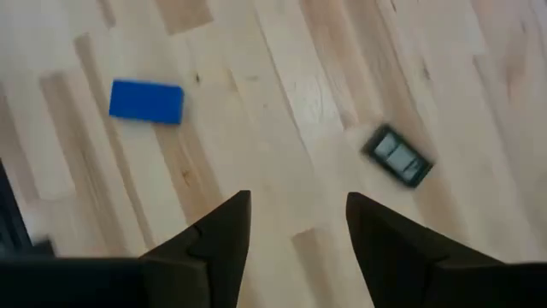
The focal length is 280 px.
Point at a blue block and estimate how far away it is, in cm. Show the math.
Pixel: (143, 101)
Endpoints: (111, 97), (182, 106)
Size in the image = √((182 - 111)² + (106 - 97)²) = 72 px
Physical size ≈ 6.4 cm
Depth = focal length × physical size / size in the image = 280 × 6.4 / 72 = 24.9 cm
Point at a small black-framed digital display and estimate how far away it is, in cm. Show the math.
Pixel: (388, 149)
Endpoints: (373, 136), (423, 177)
Size in the image = √((423 - 373)² + (177 - 136)²) = 65 px
Physical size ≈ 6.3 cm
Depth = focal length × physical size / size in the image = 280 × 6.3 / 65 = 27.1 cm
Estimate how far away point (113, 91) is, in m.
0.250
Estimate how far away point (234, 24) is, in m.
0.276
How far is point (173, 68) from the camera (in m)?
0.271
